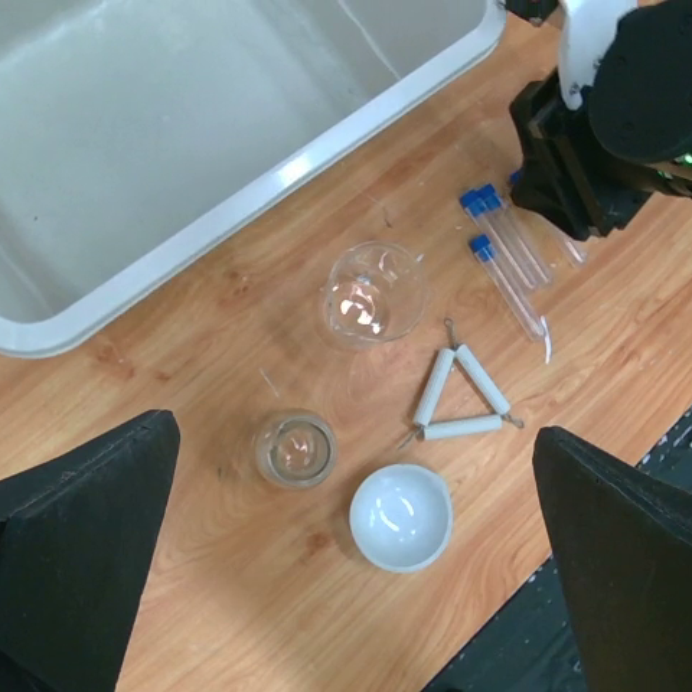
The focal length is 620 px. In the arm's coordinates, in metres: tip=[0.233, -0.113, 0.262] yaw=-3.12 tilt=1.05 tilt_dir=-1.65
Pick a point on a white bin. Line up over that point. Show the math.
White bin: pixel (58, 137)
Where the gripper would land: (294, 444)
Offset right in the image ~ -0.152 m
Offset up in the image ~ 0.186 m
Image right, in the arm's axes = (cos(yaw), sin(yaw)) = (cos(-3.12), sin(-3.12)) = (-1.000, -0.022)
Image up, in the arm's axes = (-sin(yaw), cos(yaw)) = (0.022, -1.000)
Move = offset right * image right + offset up * image up = -0.152 * (-1.000, -0.022) + 0.186 * (0.022, -1.000) = (0.156, -0.183) m
Goal = tip + move = (0.233, -0.113) + (0.156, -0.183) = (0.389, -0.296) m
Distance to move = sqrt(0.156**2 + (-0.183)**2) = 0.240 m
Lined up before the move (within 0.02 m)? 0.240 >= 0.02, so no
